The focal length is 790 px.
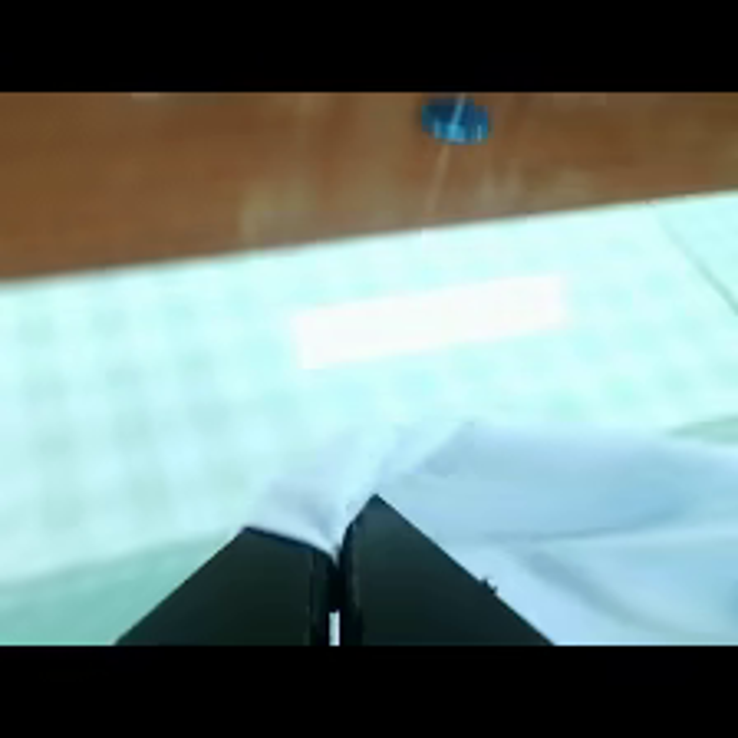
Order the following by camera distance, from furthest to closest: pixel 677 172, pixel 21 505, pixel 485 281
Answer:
pixel 677 172 → pixel 485 281 → pixel 21 505

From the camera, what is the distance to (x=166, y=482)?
0.76m

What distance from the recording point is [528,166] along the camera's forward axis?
1.15 m

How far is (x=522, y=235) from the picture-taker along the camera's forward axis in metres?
1.06

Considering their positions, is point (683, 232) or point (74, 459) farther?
point (683, 232)

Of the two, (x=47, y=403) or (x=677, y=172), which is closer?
(x=47, y=403)

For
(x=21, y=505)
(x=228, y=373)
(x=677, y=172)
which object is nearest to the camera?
(x=21, y=505)

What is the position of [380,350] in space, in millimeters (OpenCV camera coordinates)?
(42, -35, 902)

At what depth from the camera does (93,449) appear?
0.77m

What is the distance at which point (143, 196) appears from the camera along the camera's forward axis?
1.00m

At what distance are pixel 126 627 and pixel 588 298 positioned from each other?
2.214 ft

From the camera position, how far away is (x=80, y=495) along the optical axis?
2.419 feet

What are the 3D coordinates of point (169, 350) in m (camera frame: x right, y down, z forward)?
(-0.188, -0.034, 0.858)

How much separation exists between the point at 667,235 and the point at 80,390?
809mm

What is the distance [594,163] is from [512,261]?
284 millimetres

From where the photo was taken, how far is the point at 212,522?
2.432 ft

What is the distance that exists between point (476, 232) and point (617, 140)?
360 millimetres

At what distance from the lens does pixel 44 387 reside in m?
0.81

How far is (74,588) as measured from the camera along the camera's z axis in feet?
2.24

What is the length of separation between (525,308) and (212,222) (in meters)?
0.40

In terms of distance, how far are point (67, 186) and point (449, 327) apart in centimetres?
50.7

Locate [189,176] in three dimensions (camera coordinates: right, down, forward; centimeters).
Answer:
(-20.1, -26.9, 103.4)

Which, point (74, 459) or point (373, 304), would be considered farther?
point (373, 304)
